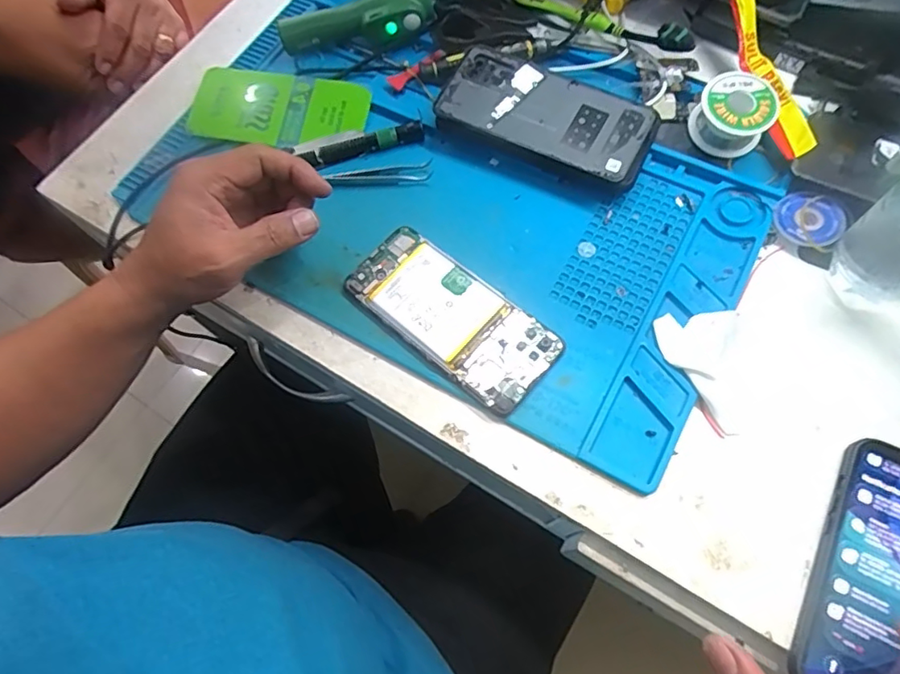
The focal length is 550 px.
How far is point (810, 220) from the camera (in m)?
0.38
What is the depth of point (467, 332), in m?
0.38
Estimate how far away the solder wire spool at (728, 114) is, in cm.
40.9
